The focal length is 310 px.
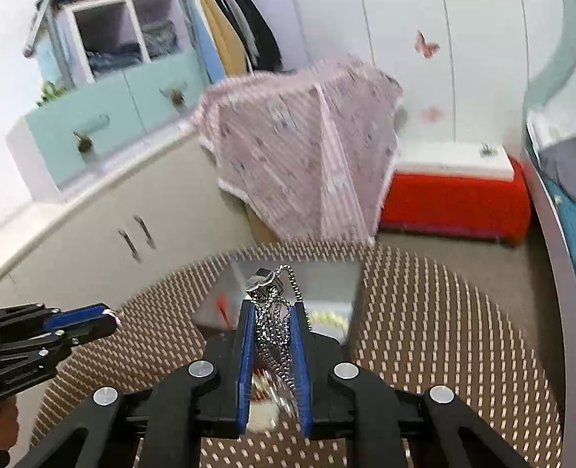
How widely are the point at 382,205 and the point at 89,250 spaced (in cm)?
120.6

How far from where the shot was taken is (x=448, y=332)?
10.69 inches

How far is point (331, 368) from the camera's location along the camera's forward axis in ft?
0.251

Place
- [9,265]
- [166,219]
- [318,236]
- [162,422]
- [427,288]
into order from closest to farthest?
[162,422] → [427,288] → [9,265] → [166,219] → [318,236]

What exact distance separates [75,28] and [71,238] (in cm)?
66.2

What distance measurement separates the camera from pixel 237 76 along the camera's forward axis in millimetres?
1143

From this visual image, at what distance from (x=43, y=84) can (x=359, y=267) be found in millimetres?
1198

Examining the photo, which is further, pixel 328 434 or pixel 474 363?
pixel 474 363

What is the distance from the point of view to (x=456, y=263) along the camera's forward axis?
1.252 meters

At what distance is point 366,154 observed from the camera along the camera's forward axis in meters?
1.146

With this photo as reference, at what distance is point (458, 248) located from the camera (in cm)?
131.9

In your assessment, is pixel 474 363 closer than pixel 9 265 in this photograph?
Yes

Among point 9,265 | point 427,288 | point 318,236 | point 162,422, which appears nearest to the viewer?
point 162,422

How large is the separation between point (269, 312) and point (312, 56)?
5.334 feet

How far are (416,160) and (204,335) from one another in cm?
128.3

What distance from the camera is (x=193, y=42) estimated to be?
105.1 centimetres

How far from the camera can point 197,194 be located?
1.079 meters

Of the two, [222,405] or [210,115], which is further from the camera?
[210,115]

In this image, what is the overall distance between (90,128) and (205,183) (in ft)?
1.535

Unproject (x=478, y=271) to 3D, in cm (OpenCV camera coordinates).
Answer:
(83.8, 16.1, 117.9)

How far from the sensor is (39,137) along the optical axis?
2.068ft

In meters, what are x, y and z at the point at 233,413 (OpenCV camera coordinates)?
(-0.012, 0.041, 0.062)

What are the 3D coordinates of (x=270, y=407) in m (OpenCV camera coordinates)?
(-0.014, 0.154, 0.246)
